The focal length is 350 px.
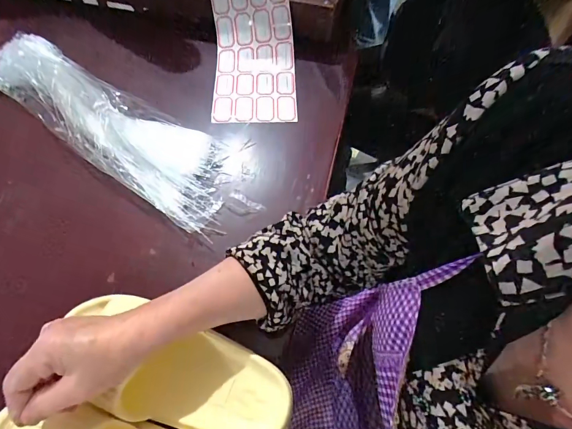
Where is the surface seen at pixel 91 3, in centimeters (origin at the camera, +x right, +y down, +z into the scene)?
(-38.5, -41.6, 66.5)

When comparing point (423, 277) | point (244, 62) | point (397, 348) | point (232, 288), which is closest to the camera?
point (423, 277)

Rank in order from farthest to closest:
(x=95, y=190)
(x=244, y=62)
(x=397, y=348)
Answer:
1. (x=244, y=62)
2. (x=95, y=190)
3. (x=397, y=348)

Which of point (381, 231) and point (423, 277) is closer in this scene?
point (423, 277)

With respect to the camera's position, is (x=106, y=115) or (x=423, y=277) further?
(x=106, y=115)

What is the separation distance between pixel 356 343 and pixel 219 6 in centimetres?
60.5

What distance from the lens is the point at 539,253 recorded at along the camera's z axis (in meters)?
0.174

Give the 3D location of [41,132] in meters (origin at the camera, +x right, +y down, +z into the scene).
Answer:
(-0.382, -0.128, 0.526)

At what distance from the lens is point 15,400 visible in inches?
10.65

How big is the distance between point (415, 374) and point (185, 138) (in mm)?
413

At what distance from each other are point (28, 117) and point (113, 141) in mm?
177

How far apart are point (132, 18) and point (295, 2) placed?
33.2 cm

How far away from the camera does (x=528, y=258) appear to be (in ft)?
0.581

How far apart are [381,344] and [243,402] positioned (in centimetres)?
14.9

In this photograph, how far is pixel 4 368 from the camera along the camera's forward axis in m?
0.433

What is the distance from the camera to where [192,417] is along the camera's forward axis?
1.121ft

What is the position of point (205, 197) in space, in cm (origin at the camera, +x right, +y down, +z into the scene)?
(-11.1, -2.4, 47.7)

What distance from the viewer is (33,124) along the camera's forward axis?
53.1cm

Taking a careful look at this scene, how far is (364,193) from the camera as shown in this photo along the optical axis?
32.7cm

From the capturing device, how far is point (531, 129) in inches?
9.07

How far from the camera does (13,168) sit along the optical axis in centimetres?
51.4

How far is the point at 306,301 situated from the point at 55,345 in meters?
0.230
